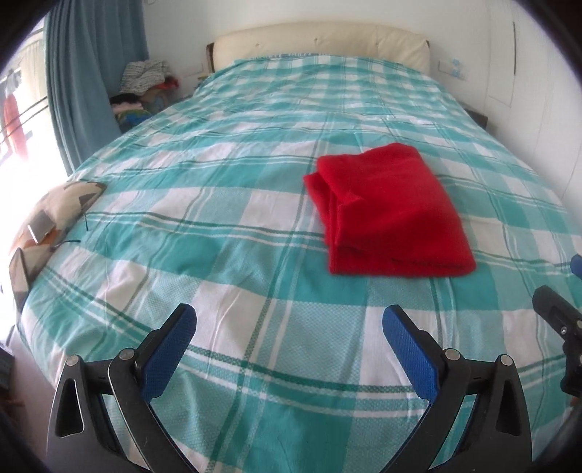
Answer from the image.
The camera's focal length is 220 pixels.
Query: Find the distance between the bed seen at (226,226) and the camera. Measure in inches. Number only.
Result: 11.7
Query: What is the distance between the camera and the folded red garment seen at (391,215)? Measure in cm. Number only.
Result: 23.3
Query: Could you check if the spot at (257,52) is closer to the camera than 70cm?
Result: No.
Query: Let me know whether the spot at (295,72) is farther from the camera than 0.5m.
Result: Yes.
